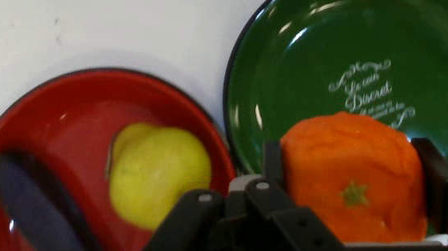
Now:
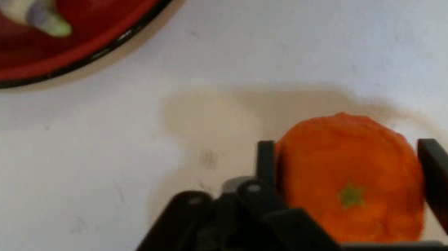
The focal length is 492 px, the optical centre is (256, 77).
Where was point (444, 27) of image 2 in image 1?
out of view
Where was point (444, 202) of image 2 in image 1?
on the gripper
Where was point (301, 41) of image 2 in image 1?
out of view
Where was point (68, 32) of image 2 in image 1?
out of view
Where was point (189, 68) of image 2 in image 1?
out of view
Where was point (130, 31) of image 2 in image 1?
out of view
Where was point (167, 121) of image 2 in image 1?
out of view
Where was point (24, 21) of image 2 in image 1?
out of view
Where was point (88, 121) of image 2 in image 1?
out of view
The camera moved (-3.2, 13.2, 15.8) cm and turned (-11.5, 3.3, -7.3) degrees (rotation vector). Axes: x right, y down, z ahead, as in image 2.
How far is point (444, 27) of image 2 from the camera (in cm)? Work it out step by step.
Match in image 1: out of view, so can't triangulate
Depth by eye ≈ 23.9 cm
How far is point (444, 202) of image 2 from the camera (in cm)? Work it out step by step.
Match in image 1: it moves with the camera, so can't triangulate
Depth by eye ≈ 14.8 cm
